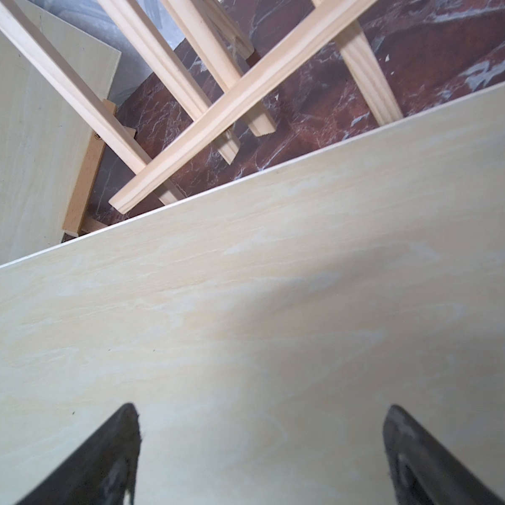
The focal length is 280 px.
[request] Gripper-frame vertical error to the pale slatted easel seen at (330,22), in centimeters? Answer in JSON. Count up as positive.
[reply] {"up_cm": 12.2}
[request] Is the pale slatted easel seen at (330,22) to your left, gripper-wise? Answer in JSON.
[reply] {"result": false}
[request] If the hand keeps moving straight where it points, how far until the fingertips are level with the pale slatted easel seen at (330,22), in centimeters? Answer in JSON.
[reply] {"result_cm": 11.4}
